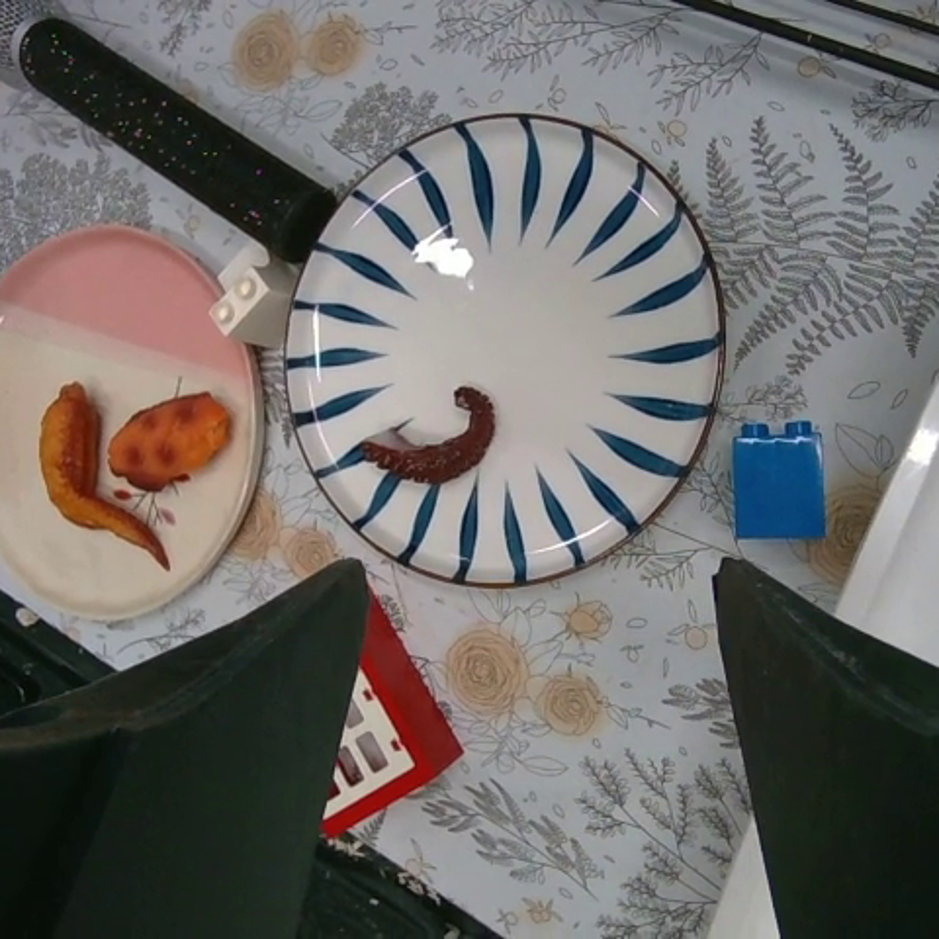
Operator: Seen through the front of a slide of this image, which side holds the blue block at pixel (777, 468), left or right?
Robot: right
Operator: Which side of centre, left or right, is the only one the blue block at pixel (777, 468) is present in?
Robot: right
